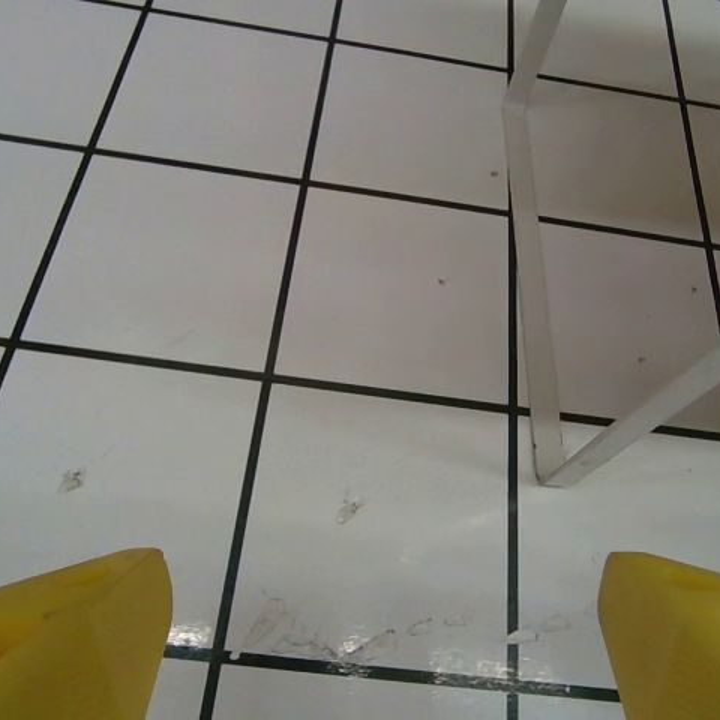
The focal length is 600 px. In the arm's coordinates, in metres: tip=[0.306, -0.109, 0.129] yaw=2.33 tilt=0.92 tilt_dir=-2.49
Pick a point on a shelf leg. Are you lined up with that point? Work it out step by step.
Shelf leg: at (522, 300)
Spot straight below the gripper: (330, 617)
Error right in the picture ≈ 0.079 m
Error up in the picture ≈ 0.130 m
Picture right, in the arm's axes = (cos(yaw), sin(yaw)) = (cos(2.33), sin(2.33)) = (-0.688, 0.725)
Picture up, in the arm's axes = (-sin(yaw), cos(yaw)) = (-0.725, -0.688)
Move = error right * picture right + error up * picture up = 0.079 * (-0.688, 0.725) + 0.130 * (-0.725, -0.688) = (-0.149, -0.032) m
Goal = tip + move = (0.306, -0.109) + (-0.149, -0.032) = (0.157, -0.141) m
Length of the move = sqrt((-0.149)^2 + (-0.032)^2) = 0.152 m
Lined up (within 0.02 m)? 0.152 >= 0.02, so no
